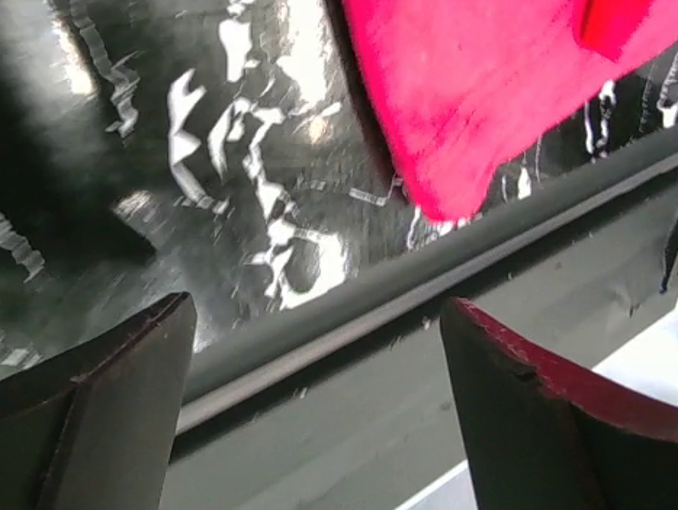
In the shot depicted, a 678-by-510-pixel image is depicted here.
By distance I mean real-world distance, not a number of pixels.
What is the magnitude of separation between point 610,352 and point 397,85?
28.5cm

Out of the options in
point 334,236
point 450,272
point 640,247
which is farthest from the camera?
point 640,247

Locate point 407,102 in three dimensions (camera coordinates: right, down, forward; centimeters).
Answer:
(2.0, -4.5, 16.6)

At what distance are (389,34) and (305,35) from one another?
0.91 inches

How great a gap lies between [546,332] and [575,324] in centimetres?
2.8

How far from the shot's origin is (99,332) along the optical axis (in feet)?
0.506

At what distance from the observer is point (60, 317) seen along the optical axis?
0.145 metres

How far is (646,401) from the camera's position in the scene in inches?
3.37

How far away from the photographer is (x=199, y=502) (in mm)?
210

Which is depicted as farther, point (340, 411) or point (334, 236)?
point (340, 411)

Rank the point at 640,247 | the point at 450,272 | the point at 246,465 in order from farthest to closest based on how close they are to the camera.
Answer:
the point at 640,247 > the point at 450,272 > the point at 246,465

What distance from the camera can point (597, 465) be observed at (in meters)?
0.069

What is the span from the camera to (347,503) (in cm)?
27.0

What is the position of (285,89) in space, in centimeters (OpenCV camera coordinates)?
(-1.5, -4.5, 15.2)

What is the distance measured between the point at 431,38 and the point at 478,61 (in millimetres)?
23

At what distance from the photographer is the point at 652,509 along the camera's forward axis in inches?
2.29

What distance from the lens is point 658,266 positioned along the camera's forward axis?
35.2 cm

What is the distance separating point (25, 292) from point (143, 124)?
2.00 inches

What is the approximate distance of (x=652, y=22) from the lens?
0.197m

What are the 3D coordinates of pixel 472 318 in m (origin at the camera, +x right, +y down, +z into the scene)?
(0.030, 0.014, 0.130)

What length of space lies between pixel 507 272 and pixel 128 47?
0.639 feet

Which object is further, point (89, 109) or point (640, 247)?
point (640, 247)

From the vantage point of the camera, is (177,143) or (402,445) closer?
(177,143)
